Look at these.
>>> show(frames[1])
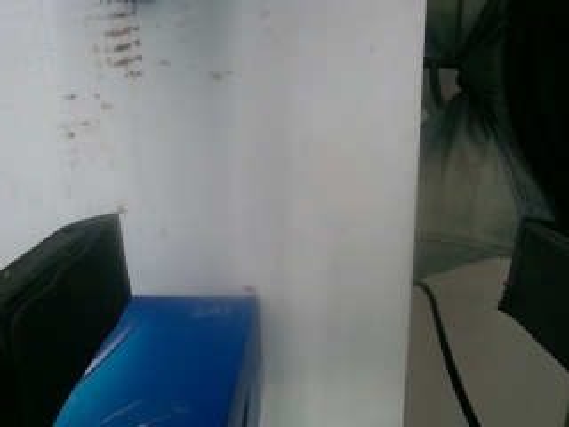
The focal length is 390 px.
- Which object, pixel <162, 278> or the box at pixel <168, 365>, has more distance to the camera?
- pixel <162, 278>
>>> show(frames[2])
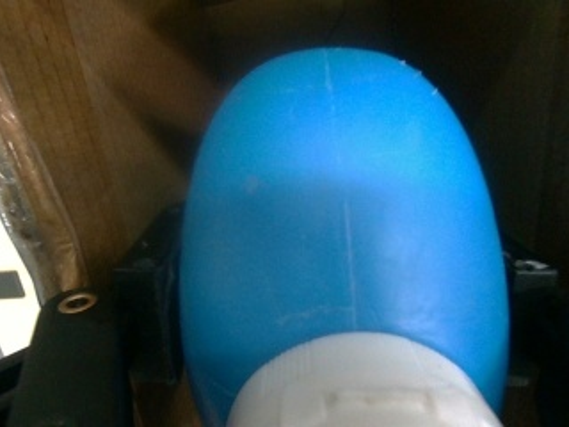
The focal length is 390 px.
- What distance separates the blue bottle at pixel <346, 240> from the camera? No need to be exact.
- 6 cm
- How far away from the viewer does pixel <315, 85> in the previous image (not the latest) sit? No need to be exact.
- 31 cm
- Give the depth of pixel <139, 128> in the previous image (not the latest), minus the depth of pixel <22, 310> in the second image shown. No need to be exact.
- 4 cm
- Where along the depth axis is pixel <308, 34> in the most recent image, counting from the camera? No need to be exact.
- 19 cm
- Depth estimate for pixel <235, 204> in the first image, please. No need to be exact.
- 34 cm
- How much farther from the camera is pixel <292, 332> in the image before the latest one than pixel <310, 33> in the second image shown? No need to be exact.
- 18 cm
